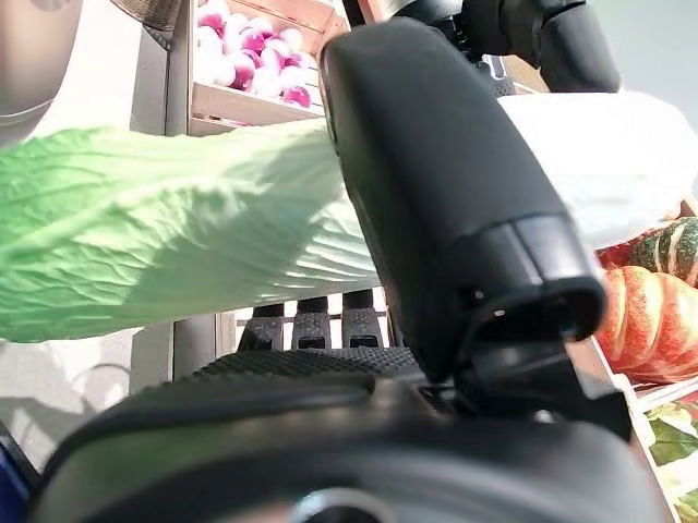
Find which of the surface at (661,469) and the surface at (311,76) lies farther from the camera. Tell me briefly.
The surface at (311,76) sits farther back.

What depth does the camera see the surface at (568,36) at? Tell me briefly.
It's roughly 14.2 centimetres from the lens.

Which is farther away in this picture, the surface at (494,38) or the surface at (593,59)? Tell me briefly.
The more distant is the surface at (494,38).

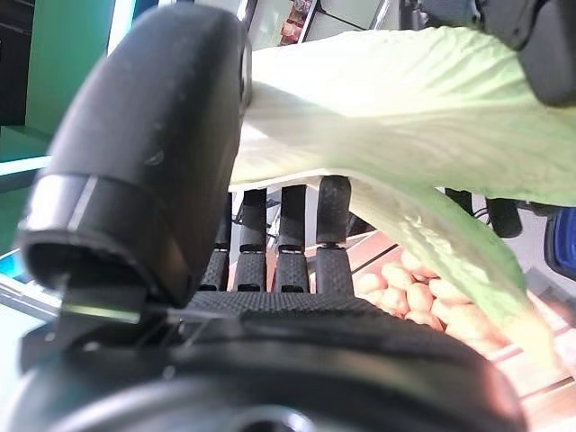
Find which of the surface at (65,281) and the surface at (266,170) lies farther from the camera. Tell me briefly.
The surface at (266,170) sits farther back.

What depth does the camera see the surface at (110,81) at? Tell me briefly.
It's roughly 5.6 centimetres from the lens.

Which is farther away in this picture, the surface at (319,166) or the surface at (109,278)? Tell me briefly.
The more distant is the surface at (319,166).

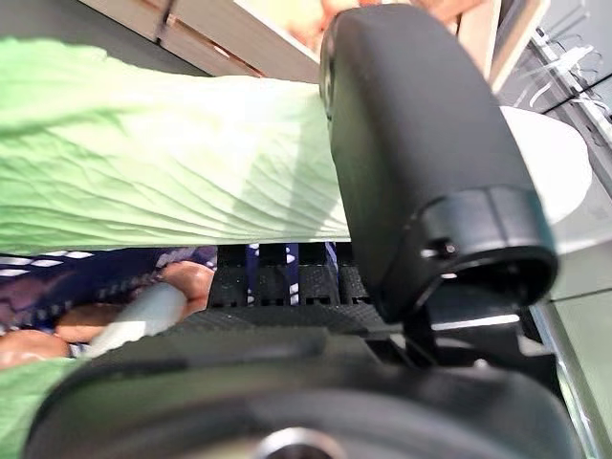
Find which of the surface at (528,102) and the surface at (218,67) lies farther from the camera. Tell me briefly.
The surface at (528,102) sits farther back.

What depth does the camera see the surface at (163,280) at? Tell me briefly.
It's roughly 43.1 centimetres from the lens.

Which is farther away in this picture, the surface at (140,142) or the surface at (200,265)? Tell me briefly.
The more distant is the surface at (200,265).

